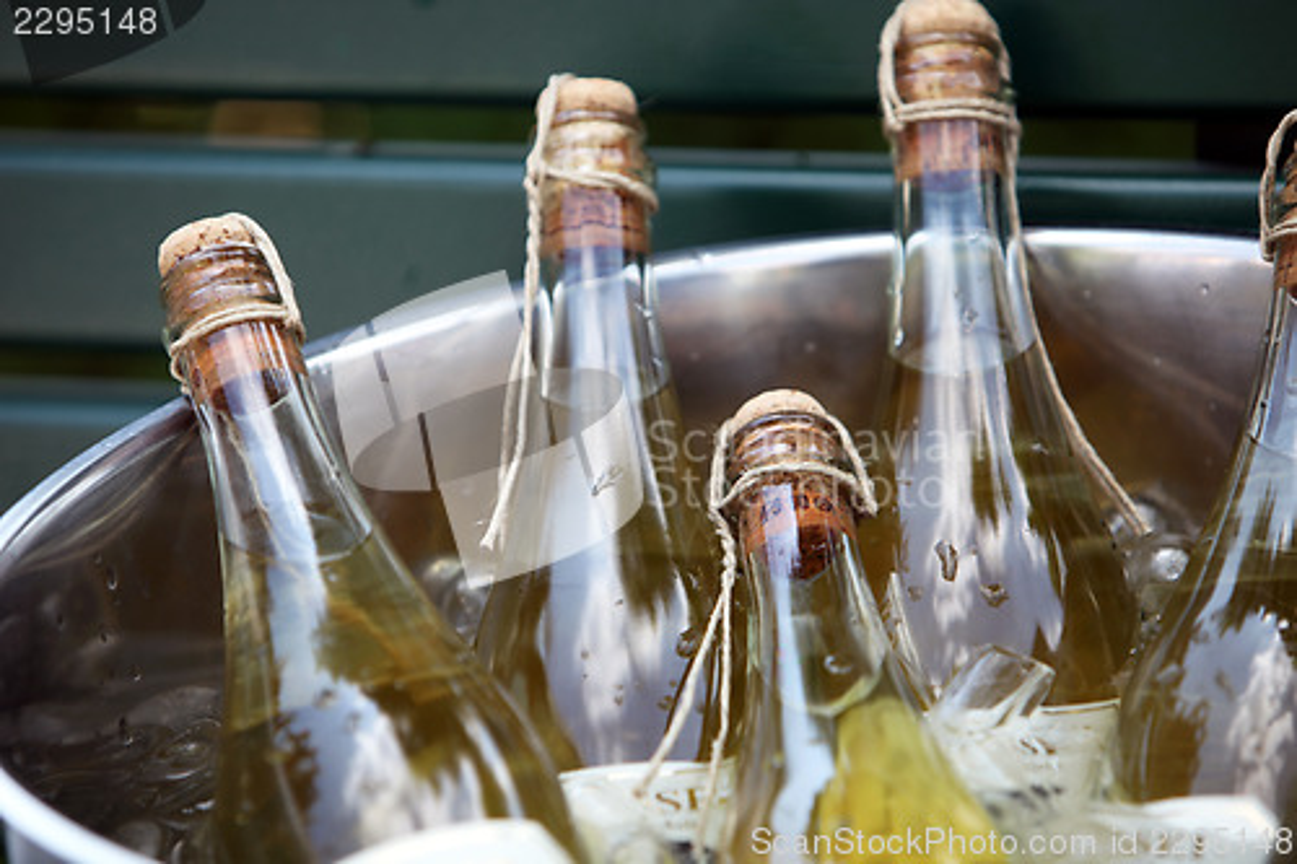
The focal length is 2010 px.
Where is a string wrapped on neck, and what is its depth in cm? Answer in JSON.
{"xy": [725, 595], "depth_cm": 46.8}
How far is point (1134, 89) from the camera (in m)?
0.748
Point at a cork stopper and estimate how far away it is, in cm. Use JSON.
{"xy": [595, 169], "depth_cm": 51.5}
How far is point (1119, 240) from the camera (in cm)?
60.1
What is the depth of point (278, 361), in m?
0.470
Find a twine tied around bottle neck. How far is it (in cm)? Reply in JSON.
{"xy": [530, 294], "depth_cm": 53.0}
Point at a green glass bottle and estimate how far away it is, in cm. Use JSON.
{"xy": [608, 483], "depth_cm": 53.8}
